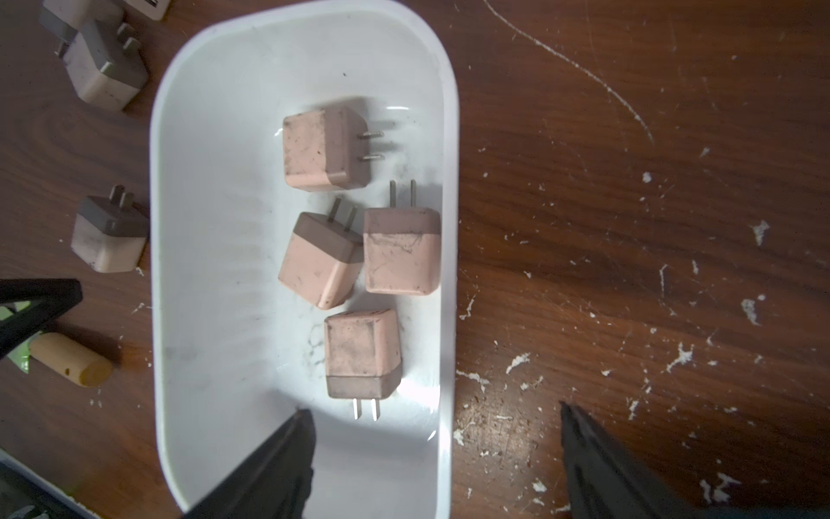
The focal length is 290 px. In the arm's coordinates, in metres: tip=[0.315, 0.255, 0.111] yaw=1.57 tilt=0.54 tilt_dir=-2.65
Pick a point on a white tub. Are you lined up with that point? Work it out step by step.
White tub: pixel (275, 63)
Where the gripper would land: (448, 399)
Gap right in the picture: about -0.104 m
Gap up in the picture: about 0.153 m
Picture right, in the arm's axes = (cos(yaw), sin(yaw)) = (cos(1.57), sin(1.57)) = (0.001, 1.000)
Picture up, in the arm's axes = (-sin(yaw), cos(yaw)) = (-1.000, 0.001)
Move = gap right * picture right + gap up * picture up = -0.104 * (0.001, 1.000) + 0.153 * (-1.000, 0.001) = (-0.153, -0.104) m
New position = tip + move = (0.315, 0.255) + (-0.153, -0.104) = (0.162, 0.151) m
Length of the move = sqrt((-0.153)^2 + (-0.104)^2) = 0.185 m
Lined up (within 0.02 m)? 0.185 >= 0.02, so no
